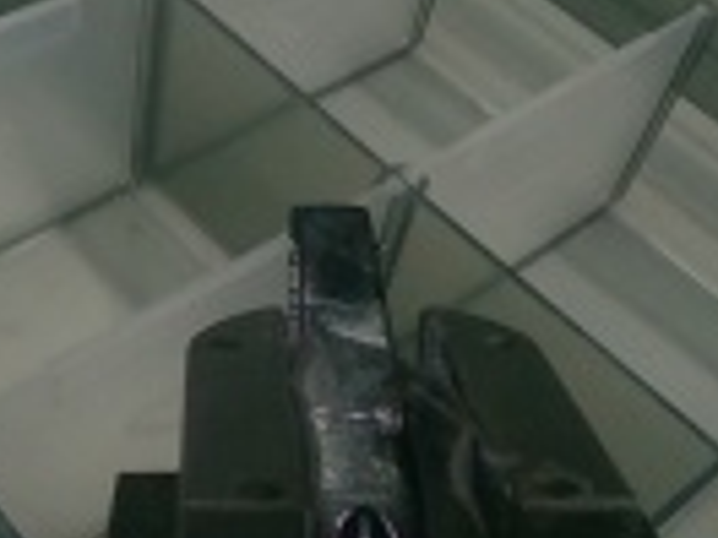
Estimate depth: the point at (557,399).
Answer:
Around 9.0 cm.
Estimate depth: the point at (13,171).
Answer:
Around 16.6 cm.
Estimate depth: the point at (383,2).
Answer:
Around 20.8 cm.
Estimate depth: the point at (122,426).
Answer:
Around 11.6 cm.
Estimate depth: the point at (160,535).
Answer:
Around 8.2 cm.
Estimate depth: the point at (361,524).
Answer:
Around 9.0 cm.
